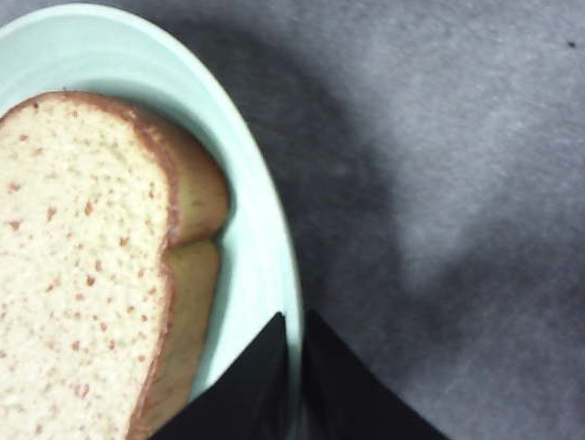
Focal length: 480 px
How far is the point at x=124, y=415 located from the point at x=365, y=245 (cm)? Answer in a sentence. A string stretched from the point at x=124, y=415 to the point at x=365, y=245 would measure 8.6 cm.
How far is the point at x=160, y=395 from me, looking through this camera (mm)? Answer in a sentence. The z-distance from the camera to the point at x=160, y=395 is 144 mm.
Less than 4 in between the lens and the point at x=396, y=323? No.
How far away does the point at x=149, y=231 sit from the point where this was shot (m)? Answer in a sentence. The point at x=149, y=231 has a depth from the camera of 0.140 m.
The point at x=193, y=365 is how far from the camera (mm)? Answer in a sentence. The camera sees the point at x=193, y=365 at a depth of 153 mm.
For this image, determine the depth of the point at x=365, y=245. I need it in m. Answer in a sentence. Measured from the camera, the point at x=365, y=245 is 0.136 m away.
